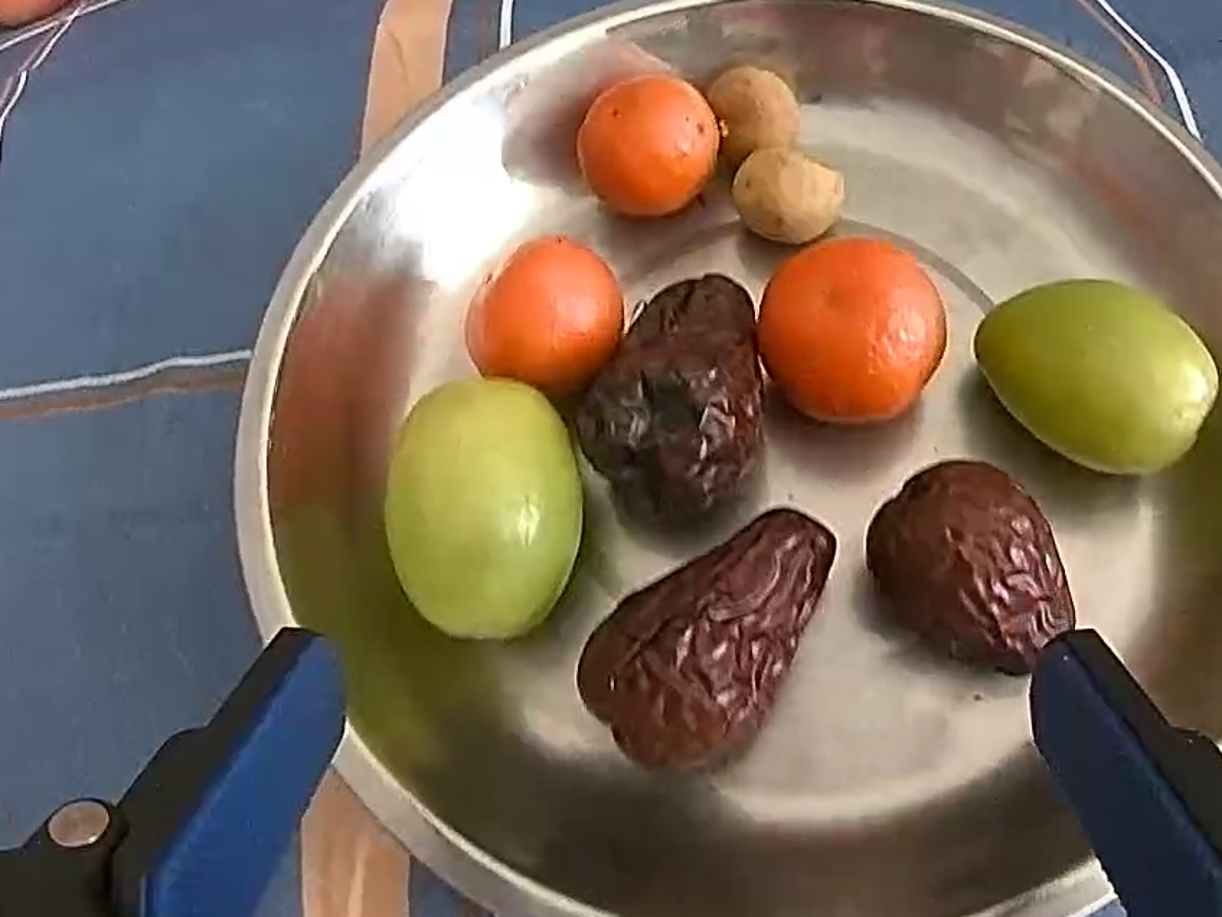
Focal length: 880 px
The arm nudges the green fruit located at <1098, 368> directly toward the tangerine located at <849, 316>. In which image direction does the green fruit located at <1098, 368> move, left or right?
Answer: Left
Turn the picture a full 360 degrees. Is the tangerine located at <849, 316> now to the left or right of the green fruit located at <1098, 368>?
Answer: Left
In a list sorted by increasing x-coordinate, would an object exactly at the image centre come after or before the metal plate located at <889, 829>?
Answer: Before
